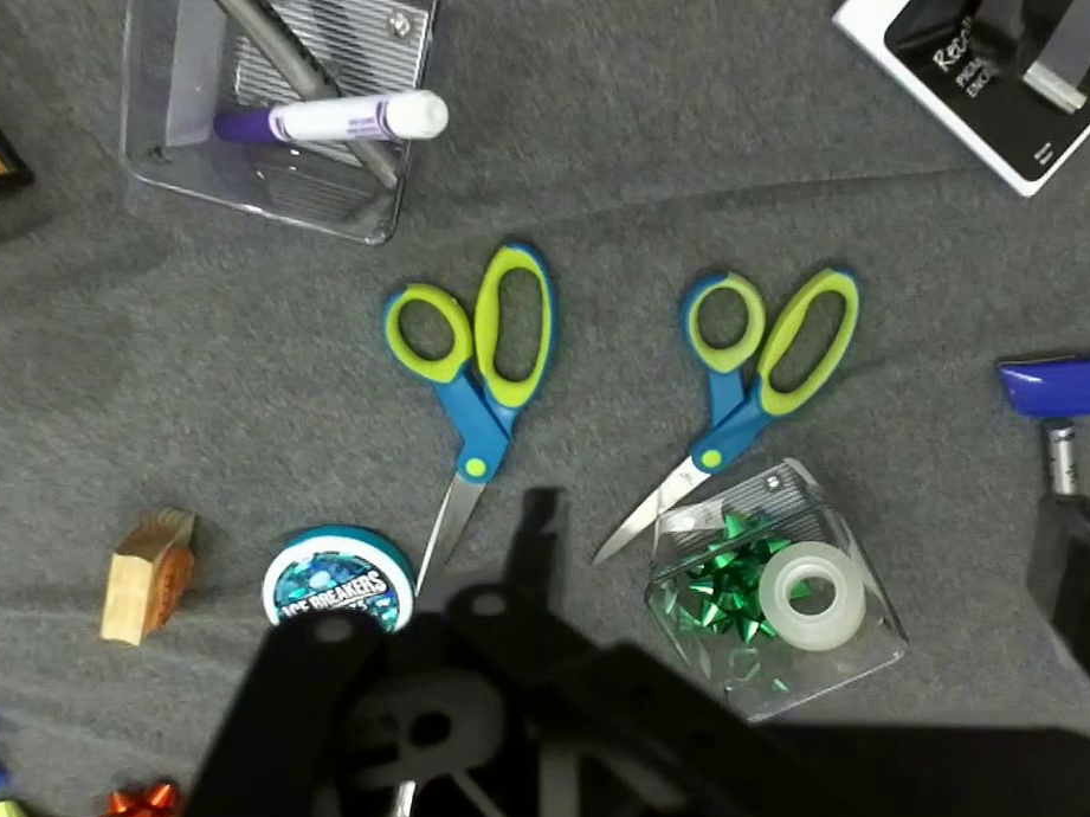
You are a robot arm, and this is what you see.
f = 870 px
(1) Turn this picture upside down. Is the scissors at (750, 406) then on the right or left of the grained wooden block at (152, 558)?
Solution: Left
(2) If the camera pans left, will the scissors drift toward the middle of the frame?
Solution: No
